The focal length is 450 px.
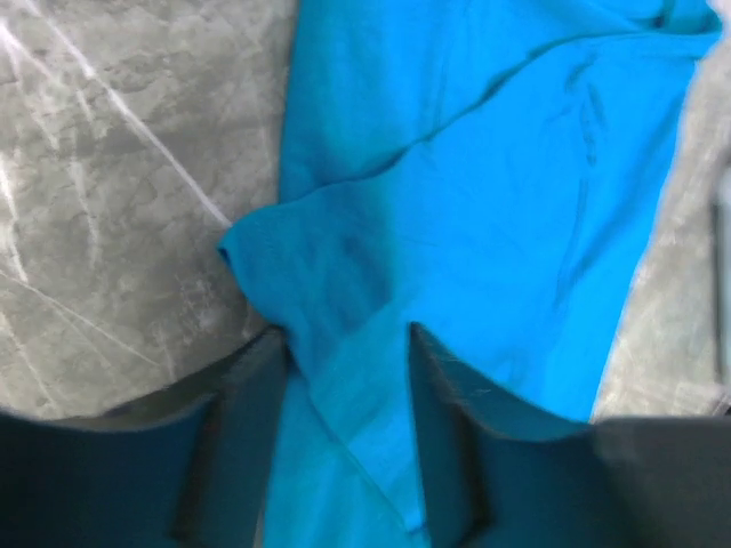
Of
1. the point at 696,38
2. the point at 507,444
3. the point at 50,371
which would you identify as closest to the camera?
the point at 507,444

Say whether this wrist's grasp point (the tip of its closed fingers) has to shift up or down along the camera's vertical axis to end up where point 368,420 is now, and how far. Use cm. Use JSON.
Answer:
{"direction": "down", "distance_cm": 3.7}

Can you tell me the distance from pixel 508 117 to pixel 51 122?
6.19 inches

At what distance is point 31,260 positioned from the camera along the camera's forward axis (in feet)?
0.352

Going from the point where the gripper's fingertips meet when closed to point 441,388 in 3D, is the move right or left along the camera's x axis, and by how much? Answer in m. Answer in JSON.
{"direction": "right", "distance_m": 0.021}

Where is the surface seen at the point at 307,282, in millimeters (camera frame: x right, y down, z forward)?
(-18, 2, 145)

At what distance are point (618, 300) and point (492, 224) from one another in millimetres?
129

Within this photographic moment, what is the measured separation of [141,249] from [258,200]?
3.6 cm

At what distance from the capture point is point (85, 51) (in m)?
0.103

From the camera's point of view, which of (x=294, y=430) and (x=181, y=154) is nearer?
(x=181, y=154)

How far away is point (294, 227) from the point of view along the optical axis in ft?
0.456

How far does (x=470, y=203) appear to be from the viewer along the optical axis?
0.179 meters

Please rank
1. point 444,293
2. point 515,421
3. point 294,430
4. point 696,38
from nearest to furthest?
point 515,421, point 294,430, point 444,293, point 696,38

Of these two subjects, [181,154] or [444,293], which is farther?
[444,293]

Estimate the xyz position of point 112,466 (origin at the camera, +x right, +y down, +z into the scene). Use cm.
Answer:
(-2.8, 2.1, 5.0)

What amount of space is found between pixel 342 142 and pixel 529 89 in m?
0.094

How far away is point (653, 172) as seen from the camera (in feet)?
0.816

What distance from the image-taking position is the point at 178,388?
0.088 meters

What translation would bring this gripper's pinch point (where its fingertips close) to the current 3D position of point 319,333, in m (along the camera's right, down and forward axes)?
(-0.009, 0.001, 0.001)

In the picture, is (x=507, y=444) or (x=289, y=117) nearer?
(x=507, y=444)

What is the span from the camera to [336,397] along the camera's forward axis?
159mm

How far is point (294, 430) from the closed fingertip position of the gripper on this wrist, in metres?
0.041

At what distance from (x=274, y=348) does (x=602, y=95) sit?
198 mm

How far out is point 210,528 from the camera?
0.079 meters

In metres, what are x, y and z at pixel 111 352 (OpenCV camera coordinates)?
(-0.070, 0.021, 0.123)

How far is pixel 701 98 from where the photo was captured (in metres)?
0.283

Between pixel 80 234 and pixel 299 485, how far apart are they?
0.365 ft
